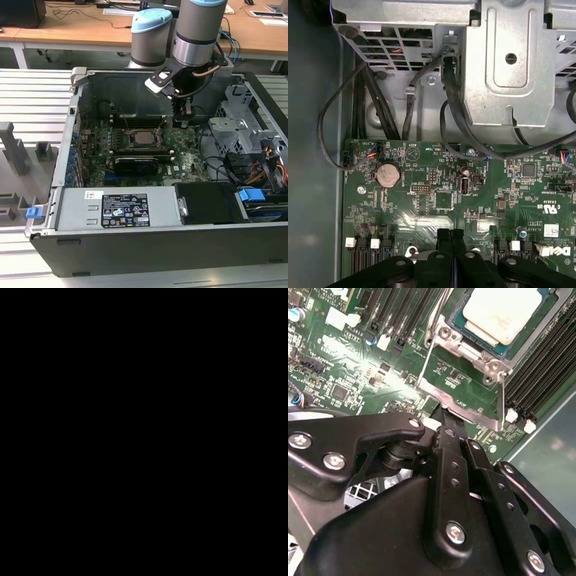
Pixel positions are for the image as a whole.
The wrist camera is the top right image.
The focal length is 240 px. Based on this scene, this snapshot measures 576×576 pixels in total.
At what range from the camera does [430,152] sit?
0.208m

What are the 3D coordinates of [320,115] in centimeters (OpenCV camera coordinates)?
(-7.8, -2.0, 16.8)

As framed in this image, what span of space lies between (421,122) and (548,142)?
0.392 feet

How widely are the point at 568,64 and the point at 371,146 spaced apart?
17.2 cm

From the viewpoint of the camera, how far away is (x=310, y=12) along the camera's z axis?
0.148 metres

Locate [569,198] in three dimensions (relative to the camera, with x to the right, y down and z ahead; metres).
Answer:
(0.122, 0.049, 0.206)

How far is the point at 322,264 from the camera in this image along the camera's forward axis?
18.0 cm

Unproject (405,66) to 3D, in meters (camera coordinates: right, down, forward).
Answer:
(-0.022, -0.065, 0.201)

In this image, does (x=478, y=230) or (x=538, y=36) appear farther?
(x=478, y=230)

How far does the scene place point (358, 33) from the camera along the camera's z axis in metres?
0.143

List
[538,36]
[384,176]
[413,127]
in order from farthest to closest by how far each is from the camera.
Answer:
[413,127] > [384,176] > [538,36]

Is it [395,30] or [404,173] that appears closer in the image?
[395,30]

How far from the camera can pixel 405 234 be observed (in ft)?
0.684

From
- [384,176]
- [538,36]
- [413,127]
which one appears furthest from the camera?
[413,127]

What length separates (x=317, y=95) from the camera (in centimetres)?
16.5

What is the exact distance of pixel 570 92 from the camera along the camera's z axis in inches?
7.80

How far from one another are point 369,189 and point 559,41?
0.588 feet

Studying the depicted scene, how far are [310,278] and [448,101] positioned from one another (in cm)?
15.3

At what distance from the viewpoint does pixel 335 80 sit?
0.626 feet

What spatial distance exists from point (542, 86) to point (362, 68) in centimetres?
14.9

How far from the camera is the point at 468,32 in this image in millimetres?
125

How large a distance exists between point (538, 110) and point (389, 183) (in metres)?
0.131
